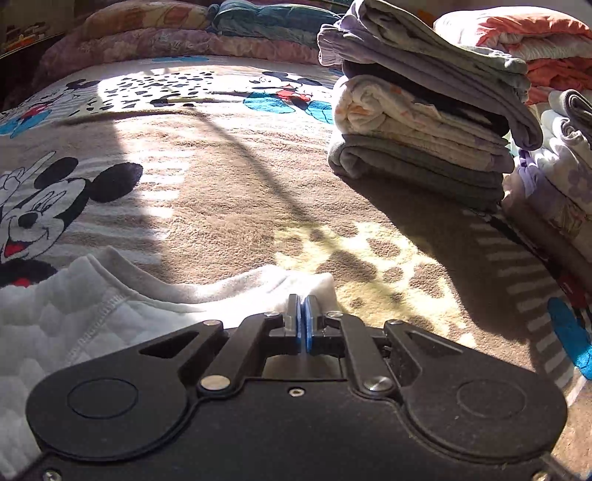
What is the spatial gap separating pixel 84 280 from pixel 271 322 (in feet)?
0.375

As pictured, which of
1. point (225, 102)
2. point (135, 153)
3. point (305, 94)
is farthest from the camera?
point (305, 94)

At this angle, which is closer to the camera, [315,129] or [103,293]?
[103,293]

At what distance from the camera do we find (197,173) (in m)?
0.240

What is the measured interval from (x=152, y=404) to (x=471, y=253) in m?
0.279

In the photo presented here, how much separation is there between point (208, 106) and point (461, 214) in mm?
388

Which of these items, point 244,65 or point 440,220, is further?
point 244,65

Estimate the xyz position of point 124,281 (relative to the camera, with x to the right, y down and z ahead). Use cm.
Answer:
(-9.8, 2.4, 13.3)

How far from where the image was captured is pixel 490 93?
0.209 m

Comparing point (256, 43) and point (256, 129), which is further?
point (256, 43)

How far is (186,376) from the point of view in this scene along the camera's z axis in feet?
0.211

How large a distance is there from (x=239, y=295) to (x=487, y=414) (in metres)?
0.132

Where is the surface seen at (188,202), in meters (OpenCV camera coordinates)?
(-0.088, -0.029, 0.210)

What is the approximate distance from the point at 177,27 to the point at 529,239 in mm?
1184

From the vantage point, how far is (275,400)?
5.5cm

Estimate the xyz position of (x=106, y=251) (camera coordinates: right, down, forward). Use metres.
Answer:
(-0.117, 0.008, 0.139)

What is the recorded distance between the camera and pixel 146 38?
68.3cm

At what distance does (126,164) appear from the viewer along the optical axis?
23.6 cm

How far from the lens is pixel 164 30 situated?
70.4 cm

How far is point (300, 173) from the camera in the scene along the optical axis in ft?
0.882

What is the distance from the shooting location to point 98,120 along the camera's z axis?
311 mm

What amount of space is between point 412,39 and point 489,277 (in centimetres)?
23.5

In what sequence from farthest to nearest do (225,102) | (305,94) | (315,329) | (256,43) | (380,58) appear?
(256,43)
(305,94)
(225,102)
(380,58)
(315,329)
